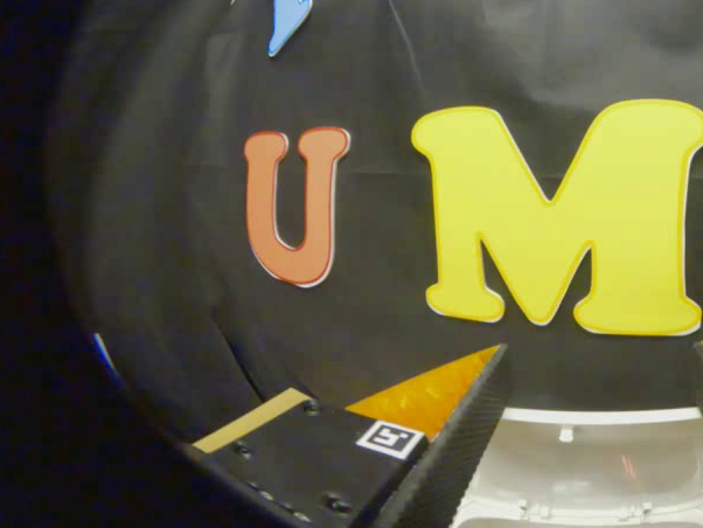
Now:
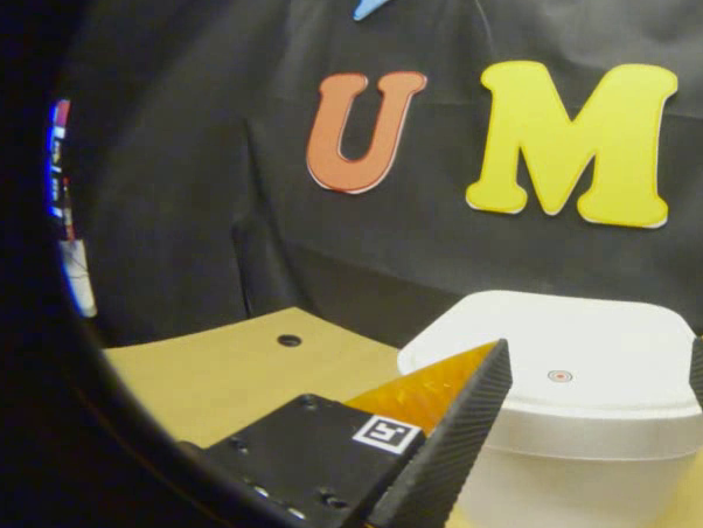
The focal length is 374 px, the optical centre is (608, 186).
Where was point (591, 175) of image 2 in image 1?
[588, 275]
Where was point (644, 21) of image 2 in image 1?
[643, 20]
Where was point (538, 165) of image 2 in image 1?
[511, 263]
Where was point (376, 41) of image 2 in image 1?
[294, 83]
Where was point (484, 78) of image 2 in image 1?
[415, 138]
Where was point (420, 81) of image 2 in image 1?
[343, 140]
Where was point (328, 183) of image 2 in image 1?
[277, 273]
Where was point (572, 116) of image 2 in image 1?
[550, 191]
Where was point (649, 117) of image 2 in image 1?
[669, 186]
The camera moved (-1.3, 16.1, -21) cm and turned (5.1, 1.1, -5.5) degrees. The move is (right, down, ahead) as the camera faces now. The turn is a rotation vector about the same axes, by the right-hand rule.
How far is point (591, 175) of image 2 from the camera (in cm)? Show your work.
In image 1: (588, 275)
Lens distortion: too large to triangulate
Depth by eye ≈ 59.7 cm
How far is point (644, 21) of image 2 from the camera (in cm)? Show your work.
In image 1: (643, 20)
Lens distortion: too large to triangulate
Depth by eye ≈ 61.6 cm
